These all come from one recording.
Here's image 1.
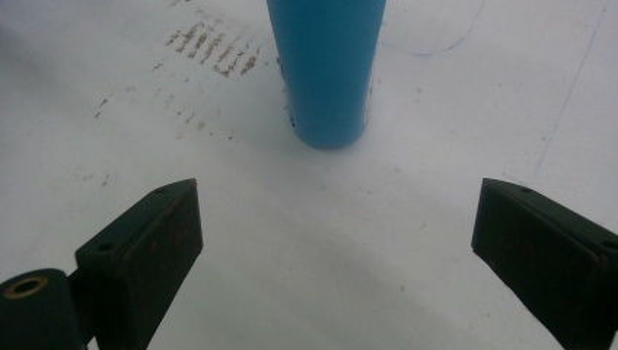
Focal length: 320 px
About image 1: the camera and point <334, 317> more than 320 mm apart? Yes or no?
no
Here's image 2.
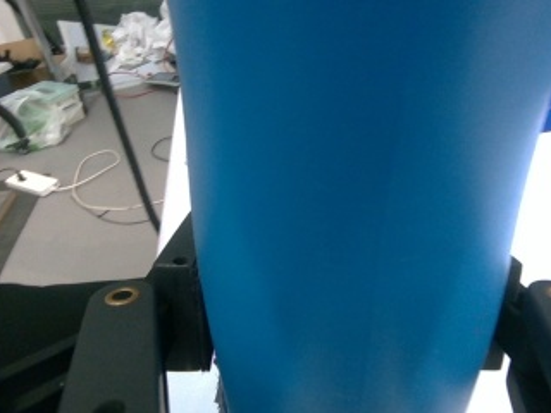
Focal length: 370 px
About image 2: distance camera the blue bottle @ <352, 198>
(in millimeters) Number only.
47
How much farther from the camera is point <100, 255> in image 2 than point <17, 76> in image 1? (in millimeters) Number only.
1012
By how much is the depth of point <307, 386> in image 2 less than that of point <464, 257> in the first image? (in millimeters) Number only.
119
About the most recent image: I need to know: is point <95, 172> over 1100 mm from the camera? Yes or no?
yes
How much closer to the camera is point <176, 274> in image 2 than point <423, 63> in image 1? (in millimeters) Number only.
148
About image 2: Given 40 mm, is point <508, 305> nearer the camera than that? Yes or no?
no
